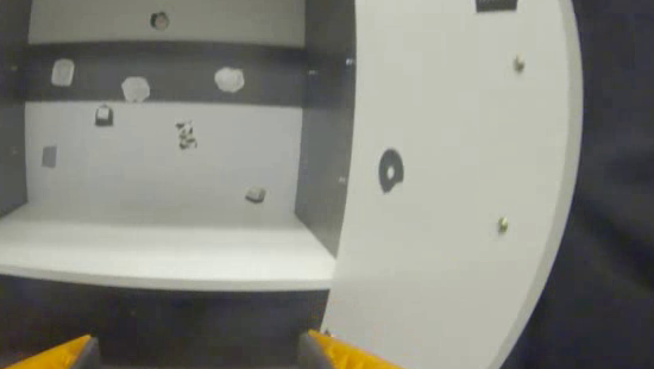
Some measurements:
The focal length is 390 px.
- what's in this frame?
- A wrist or gripper camera view of an open black and white cabinet-like unit with small patches stuck inside, and two orange-tipped gripper fingers at the bottom edge.
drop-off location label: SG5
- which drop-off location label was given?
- SG5
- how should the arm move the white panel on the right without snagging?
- Push it slowly by its smooth outer edge and keep the fingers clear of the small metal studs.
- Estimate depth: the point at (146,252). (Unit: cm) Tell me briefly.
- Somewhere near 44.1 centimetres.
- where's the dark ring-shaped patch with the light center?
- It's on the white panel to the right of the open compartment.
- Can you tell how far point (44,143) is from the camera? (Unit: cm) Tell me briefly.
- About 52.5 centimetres.
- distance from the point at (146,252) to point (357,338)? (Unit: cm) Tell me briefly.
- About 28.9 centimetres, straight-line.
